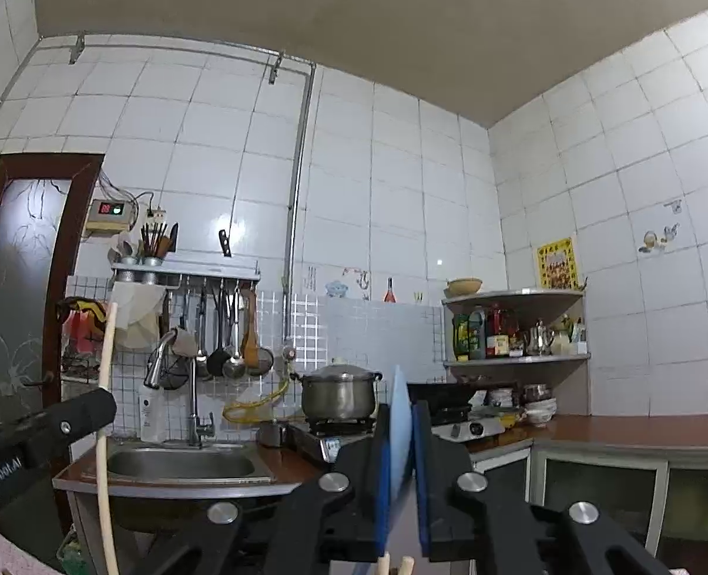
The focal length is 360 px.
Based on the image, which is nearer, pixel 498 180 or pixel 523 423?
pixel 523 423

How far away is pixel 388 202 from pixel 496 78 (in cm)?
110.8

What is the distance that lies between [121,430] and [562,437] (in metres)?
1.650

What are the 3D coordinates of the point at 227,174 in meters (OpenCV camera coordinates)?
(-0.566, -0.499, 1.478)

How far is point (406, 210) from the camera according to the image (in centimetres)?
185.8

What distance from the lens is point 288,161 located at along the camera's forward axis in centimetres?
162.0

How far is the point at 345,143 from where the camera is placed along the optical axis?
178.1 centimetres

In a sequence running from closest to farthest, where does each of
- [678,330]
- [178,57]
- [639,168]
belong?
[678,330], [639,168], [178,57]

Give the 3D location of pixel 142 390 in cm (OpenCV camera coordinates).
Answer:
(-77.4, 34.7, 110.5)

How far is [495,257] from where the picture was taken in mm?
2086

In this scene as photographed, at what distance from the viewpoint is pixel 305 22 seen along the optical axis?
1490mm

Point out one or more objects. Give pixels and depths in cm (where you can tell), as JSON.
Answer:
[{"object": "spoon", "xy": [401, 432]}, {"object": "brown counter", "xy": [664, 432], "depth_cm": 82.5}]

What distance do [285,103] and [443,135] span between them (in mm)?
1028

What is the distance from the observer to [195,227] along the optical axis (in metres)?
1.375

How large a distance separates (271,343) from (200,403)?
369mm

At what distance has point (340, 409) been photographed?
1072 millimetres

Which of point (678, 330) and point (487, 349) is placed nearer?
point (678, 330)

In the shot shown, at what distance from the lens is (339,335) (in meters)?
1.545
